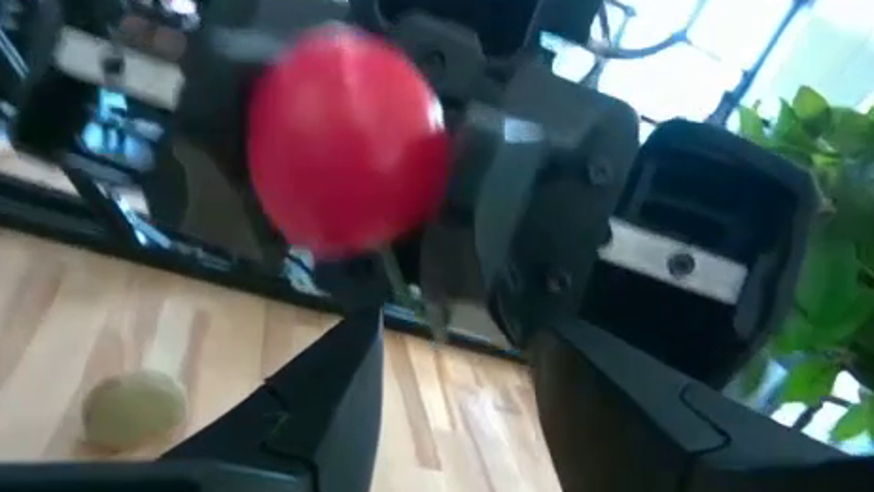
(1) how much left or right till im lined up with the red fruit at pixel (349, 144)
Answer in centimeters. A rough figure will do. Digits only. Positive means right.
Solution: -2
